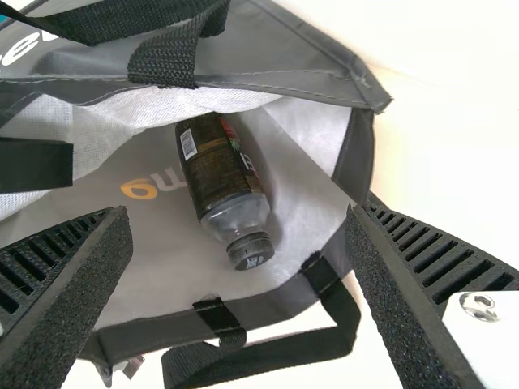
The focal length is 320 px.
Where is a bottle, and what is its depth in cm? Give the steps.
Position in the image: (228, 196)
Edges: (194, 204), (258, 178)
Apparent size = √((258 - 194)² + (204 - 178)²) = 69 px
Real size ≈ 6.3 cm
Distance from the camera = focal length · real size / apparent size = 320 · 6.3 / 69 = 29.2 cm
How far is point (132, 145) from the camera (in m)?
0.371
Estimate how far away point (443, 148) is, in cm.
31.0
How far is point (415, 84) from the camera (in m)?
0.342
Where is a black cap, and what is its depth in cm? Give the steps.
Position in the image: (249, 251)
Edges: (230, 259), (271, 242)
Apparent size = √((271 - 230)² + (259 - 242)²) = 44 px
Real size ≈ 3.7 cm
Distance from the camera = focal length · real size / apparent size = 320 · 3.7 / 44 = 26.9 cm
